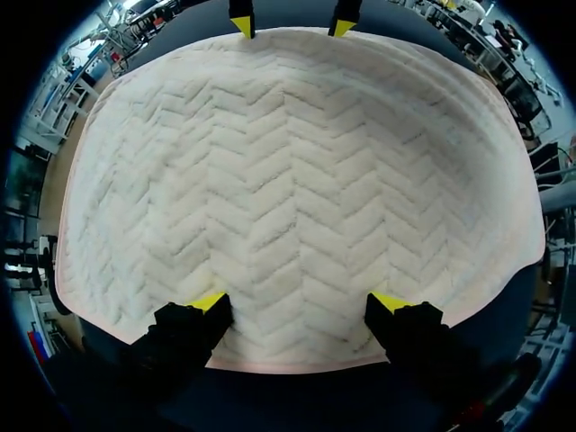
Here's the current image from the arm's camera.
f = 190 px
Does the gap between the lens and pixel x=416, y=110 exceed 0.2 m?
no
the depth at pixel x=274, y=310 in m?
Roughly 0.097 m.
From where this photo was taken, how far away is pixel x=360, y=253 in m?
About 0.100 m.
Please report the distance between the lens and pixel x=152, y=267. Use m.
It's about 0.094 m away.
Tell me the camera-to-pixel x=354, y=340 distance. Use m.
0.097 m, roughly.
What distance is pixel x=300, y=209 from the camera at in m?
It's about 0.102 m away.
